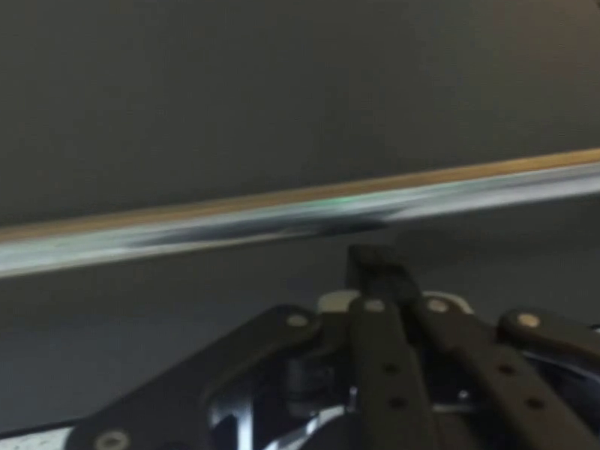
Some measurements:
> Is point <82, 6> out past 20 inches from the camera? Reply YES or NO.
NO.
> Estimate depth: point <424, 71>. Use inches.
The estimated depth of point <424, 71> from the camera is 9.1 inches.
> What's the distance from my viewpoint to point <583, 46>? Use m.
From where the picture was taken, point <583, 46> is about 0.250 metres away.
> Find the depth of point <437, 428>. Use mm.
The distance from the camera to point <437, 428> is 87 millimetres.
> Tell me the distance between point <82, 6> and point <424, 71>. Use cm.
In the real scene, point <82, 6> and point <424, 71> are separated by 14.9 centimetres, point to point.
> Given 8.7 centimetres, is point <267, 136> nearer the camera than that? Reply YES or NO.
NO.
